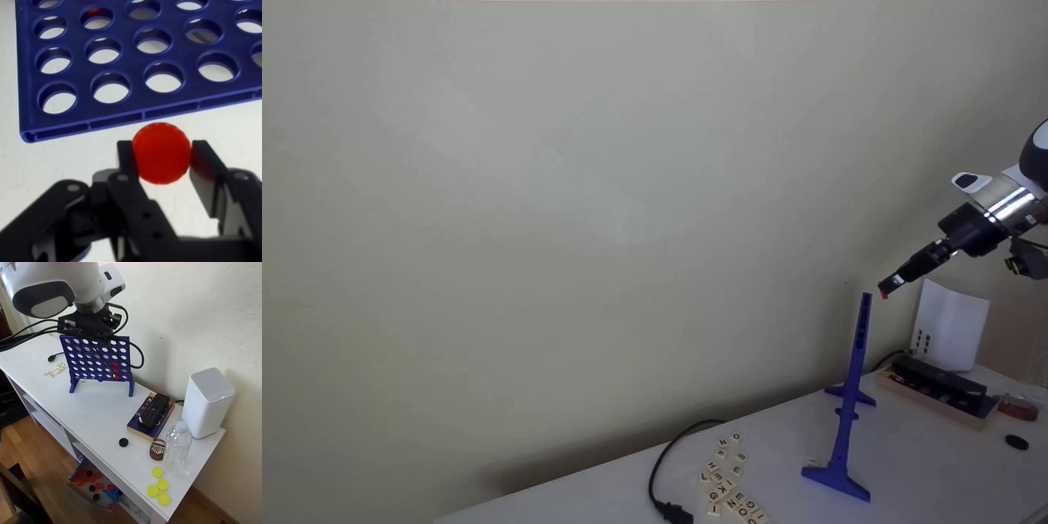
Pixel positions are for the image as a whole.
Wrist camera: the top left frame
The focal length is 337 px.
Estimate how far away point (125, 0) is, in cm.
24.5
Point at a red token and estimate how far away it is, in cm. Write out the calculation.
Position in the image: (160, 154)
Edge pixels: (156, 122), (170, 183)
Apparent size = √((170 - 156)² + (183 - 122)²) = 63 px
Physical size ≈ 2.9 cm
Distance from the camera = focal length · physical size / apparent size = 337 · 2.9 / 63 = 15.5 cm
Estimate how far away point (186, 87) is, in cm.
20.5
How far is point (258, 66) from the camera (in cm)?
20.6
